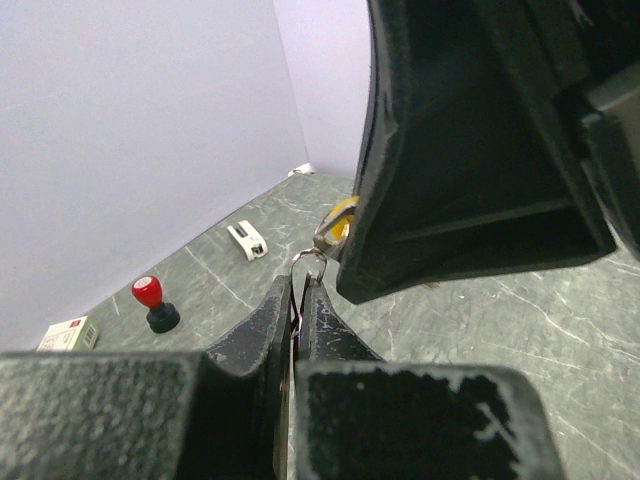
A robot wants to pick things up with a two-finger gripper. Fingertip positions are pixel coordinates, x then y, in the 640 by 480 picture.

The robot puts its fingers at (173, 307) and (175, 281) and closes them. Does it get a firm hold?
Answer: No

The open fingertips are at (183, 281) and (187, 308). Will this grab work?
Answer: No

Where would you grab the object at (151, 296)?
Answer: [[138, 311], [164, 289]]

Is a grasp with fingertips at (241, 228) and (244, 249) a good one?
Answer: No

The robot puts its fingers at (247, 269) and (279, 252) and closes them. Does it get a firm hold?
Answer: No

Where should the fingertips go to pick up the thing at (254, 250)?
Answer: [[230, 256], [267, 234]]

